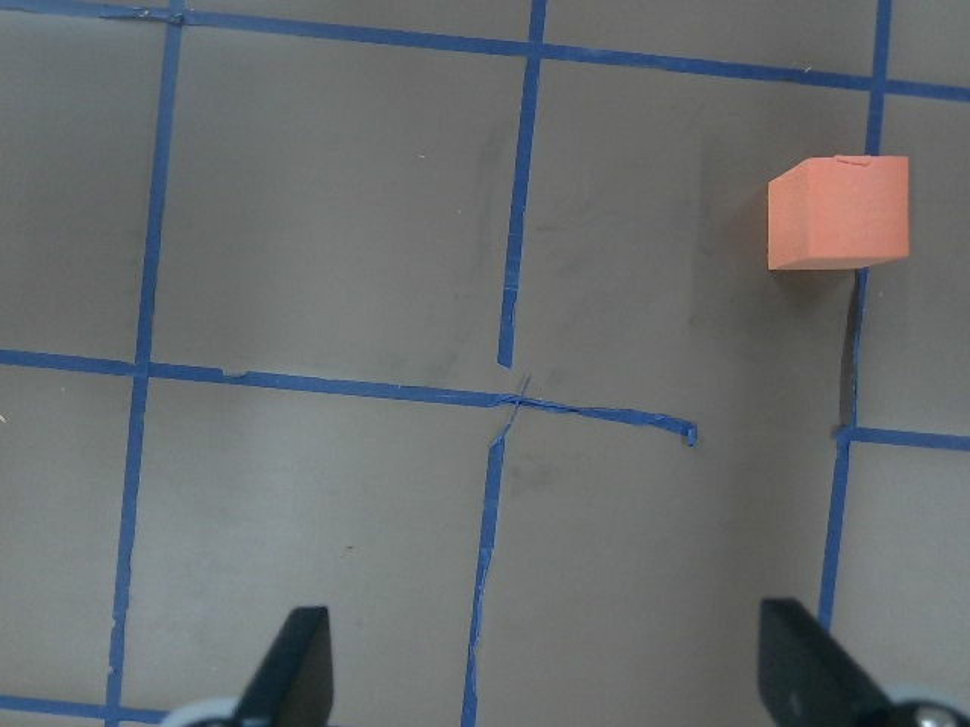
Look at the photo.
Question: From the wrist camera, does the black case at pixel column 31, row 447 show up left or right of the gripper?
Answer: No black case visible

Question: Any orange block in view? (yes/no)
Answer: Yes

